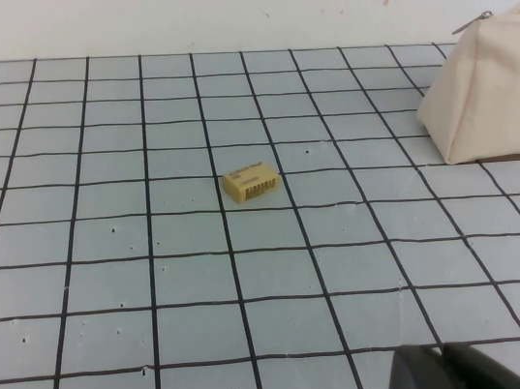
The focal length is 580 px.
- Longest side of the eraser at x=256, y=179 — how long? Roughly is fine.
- 4 centimetres or so.
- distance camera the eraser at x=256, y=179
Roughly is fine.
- The depth is 41 centimetres.
